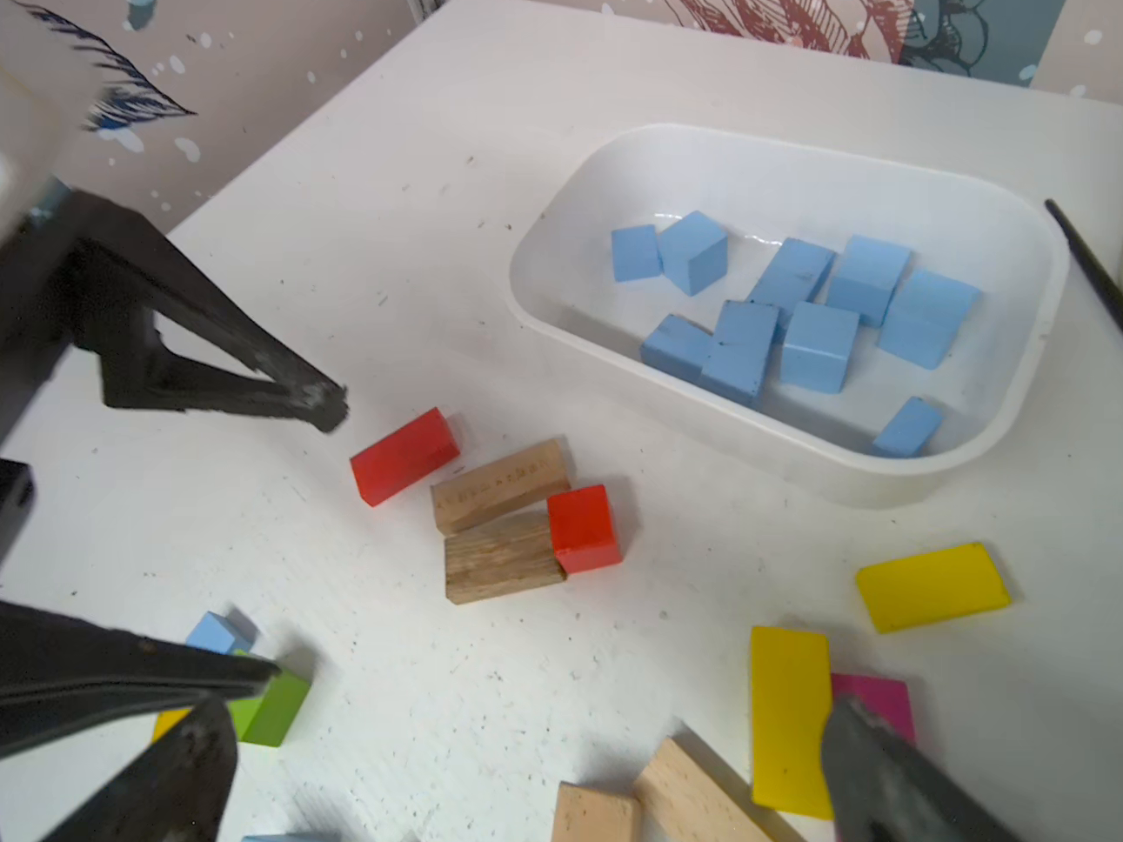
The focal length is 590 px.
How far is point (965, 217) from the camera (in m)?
0.289
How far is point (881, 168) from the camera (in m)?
0.301
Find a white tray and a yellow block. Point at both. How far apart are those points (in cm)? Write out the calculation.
White tray: pixel (773, 189), depth ≈ 34.7 cm
Yellow block: pixel (791, 656), depth ≈ 23.0 cm
Difference across the image ≈ 21.3 cm
Depth difference = 34.7 - 23.0 = 11.7 cm
Straight-line distance = sqrt(difference across the image^2 + depth difference^2) = sqrt(21.3^2 + 11.7^2) = 24.3 cm
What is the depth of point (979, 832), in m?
0.067
